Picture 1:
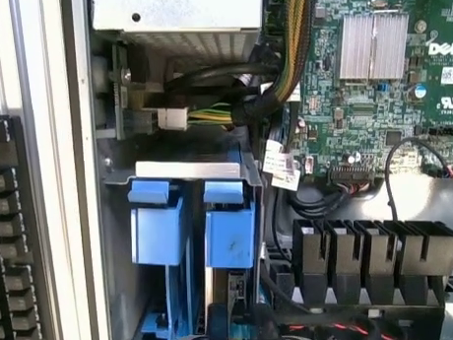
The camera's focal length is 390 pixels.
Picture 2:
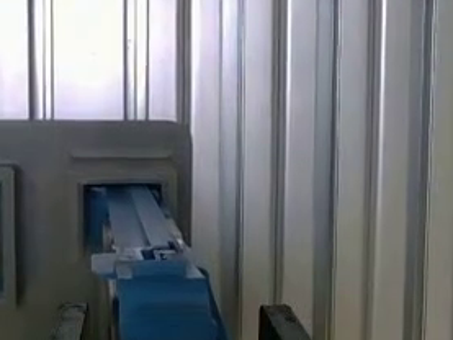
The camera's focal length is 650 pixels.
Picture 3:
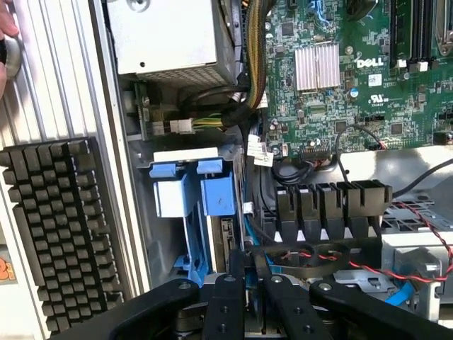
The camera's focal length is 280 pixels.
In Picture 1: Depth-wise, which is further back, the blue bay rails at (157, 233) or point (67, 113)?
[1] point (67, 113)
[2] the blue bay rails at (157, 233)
1
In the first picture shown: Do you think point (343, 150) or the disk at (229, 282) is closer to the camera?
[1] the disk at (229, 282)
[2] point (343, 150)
1
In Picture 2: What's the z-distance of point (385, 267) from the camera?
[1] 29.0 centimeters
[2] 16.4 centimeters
1
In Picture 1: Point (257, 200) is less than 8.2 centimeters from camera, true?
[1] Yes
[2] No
2
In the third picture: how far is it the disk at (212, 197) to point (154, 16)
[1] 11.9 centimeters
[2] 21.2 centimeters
1
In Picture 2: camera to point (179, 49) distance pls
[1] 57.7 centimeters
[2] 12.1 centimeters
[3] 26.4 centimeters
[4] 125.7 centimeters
3
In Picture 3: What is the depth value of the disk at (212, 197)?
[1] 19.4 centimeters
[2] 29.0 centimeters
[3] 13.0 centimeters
1
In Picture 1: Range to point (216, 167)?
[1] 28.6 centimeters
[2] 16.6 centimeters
2
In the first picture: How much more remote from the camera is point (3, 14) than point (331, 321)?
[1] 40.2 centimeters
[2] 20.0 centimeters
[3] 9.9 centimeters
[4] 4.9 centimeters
3
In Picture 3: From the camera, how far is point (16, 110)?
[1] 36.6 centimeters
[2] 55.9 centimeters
1
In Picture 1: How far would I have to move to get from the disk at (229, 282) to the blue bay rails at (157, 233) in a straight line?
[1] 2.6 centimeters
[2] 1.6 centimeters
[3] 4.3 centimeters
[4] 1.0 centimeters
3
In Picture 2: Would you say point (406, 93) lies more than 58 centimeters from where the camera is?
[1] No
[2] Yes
1
